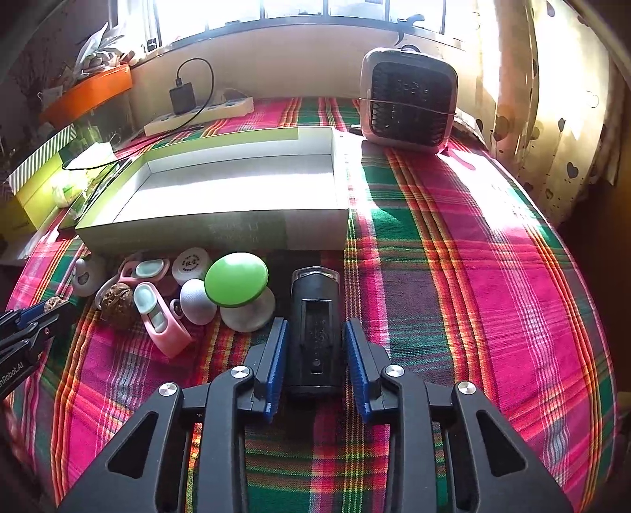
Comparing how far the surface at x=124, y=141 and the surface at x=111, y=201 are from the camera, the farther is the surface at x=124, y=141.
The distance between the lens and the surface at x=415, y=309 is 14 cm.
Of the pair the surface at x=344, y=160 and the surface at x=349, y=288, the one farther out is the surface at x=344, y=160.
The camera is separated from the surface at x=107, y=260 by 17 cm.
In this image, the depth of the surface at x=169, y=115 is roughly 41 cm.
